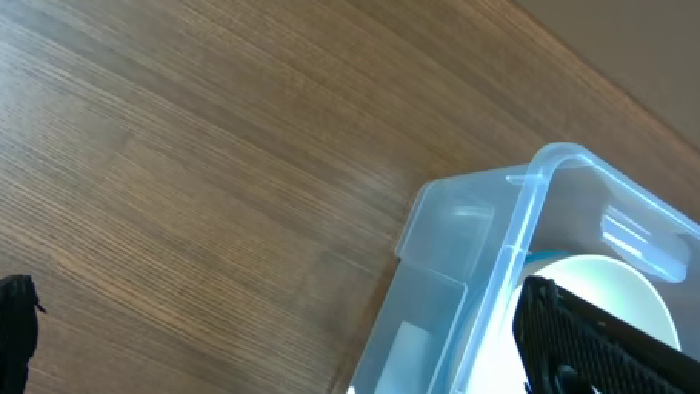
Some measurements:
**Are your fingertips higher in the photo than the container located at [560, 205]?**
no

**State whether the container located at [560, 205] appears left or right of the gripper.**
right

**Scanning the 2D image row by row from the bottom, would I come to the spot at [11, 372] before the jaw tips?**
yes

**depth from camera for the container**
0.361 m

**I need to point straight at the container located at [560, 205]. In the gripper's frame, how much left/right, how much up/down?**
0.204 m to the right; 0.139 m down

